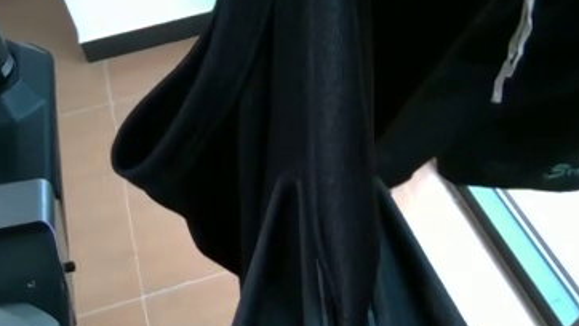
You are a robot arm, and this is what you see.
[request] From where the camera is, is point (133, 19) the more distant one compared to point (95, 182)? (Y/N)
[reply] Y.
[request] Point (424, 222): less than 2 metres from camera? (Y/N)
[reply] Y.
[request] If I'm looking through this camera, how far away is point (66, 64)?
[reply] 1.93 metres.
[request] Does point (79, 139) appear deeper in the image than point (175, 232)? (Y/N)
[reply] Y.
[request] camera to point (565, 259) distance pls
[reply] 1.26 metres.
